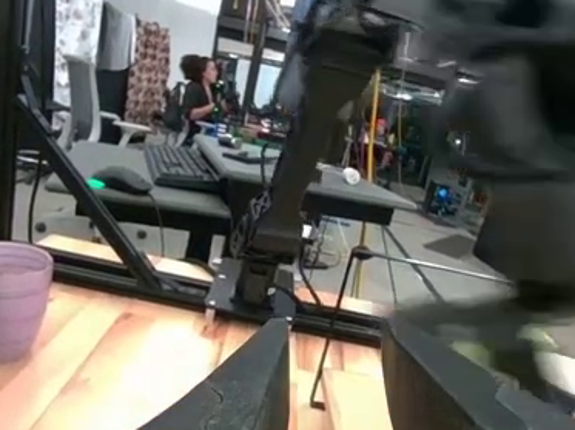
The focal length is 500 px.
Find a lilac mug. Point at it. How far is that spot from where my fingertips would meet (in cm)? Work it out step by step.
Where the fingertips would meet: pixel (343, 335), depth ≈ 10.9 cm
Lilac mug: pixel (0, 270), depth ≈ 48.4 cm
Ahead = object depth − fingertip depth = 48.4 − 10.9 = 37.5 cm
Right of the fingertips ≈ -29.7 cm
Down from the fingertips ≈ 0.1 cm
Straight-line distance = √(ahead² + right² + down²) = √(37.5² + (-29.7)² + 0.1²) = 47.8 cm
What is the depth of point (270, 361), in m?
0.083
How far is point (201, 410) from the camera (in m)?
0.066
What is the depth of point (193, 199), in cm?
103.3
